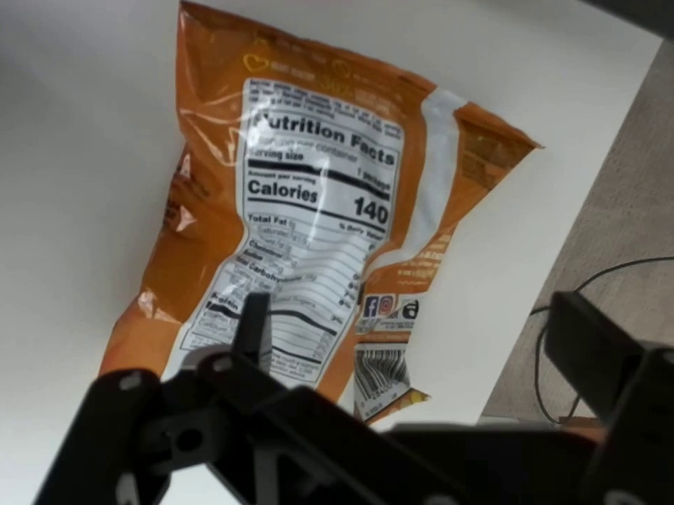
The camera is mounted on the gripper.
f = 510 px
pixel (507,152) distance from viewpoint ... 19.6 cm
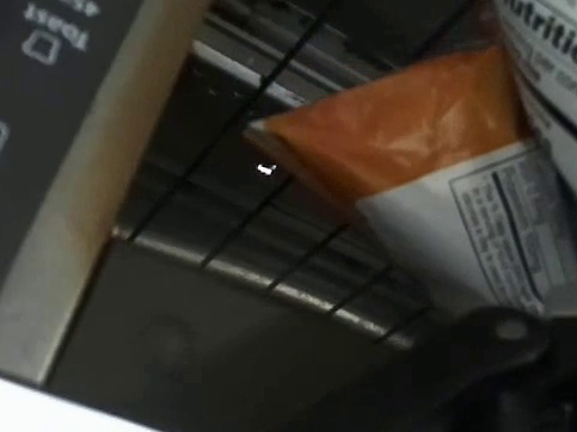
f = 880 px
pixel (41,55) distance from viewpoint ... 12.3 cm
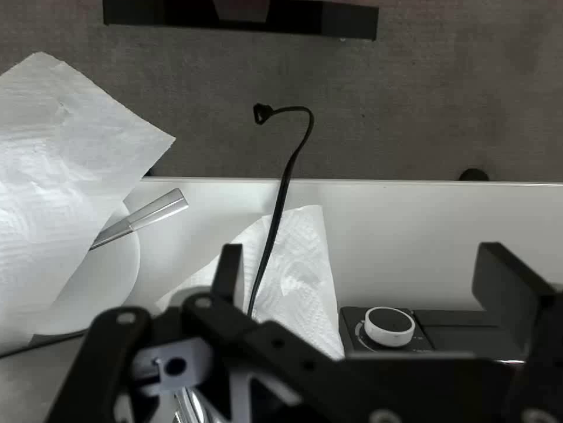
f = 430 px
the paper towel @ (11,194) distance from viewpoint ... 32.7 cm
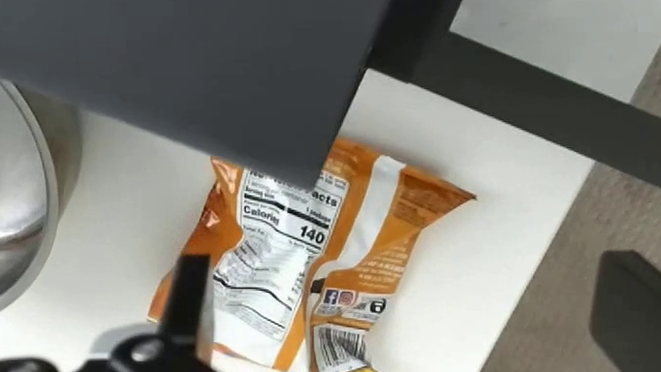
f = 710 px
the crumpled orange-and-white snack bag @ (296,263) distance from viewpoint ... 34.3 cm
